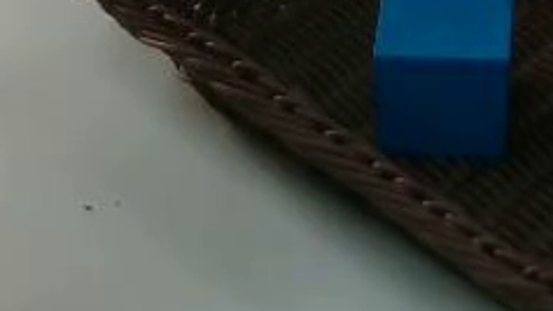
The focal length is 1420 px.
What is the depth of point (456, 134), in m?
0.538
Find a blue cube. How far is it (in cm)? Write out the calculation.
Pixel: (444, 61)
Edges: (371, 60), (509, 66)
Span in the image = sqrt((509 - 371)^2 + (66 - 60)^2) = 138 px
Real span ≈ 5.0 cm
Distance = focal length * real span / span in the image = 1420 * 5.0 / 138 = 51.4 cm
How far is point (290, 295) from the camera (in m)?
0.523
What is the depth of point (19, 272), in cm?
53.8
